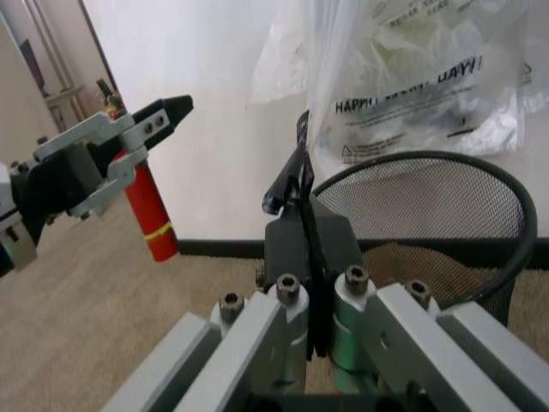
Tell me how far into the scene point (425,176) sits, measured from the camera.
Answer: It's roughly 21.0 inches from the lens.
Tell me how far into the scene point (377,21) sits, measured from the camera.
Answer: It's roughly 17.3 inches from the lens.
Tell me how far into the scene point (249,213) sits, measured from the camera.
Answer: It's roughly 31.1 inches from the lens.
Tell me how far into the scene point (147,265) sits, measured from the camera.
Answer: It's roughly 41.6 inches from the lens.
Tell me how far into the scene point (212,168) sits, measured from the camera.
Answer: It's roughly 30.9 inches from the lens.
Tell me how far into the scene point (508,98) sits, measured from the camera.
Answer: It's roughly 16.2 inches from the lens.
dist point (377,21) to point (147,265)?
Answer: Estimated: 38.2 inches.
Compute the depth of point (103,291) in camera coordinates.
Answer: Roughly 40.7 inches.
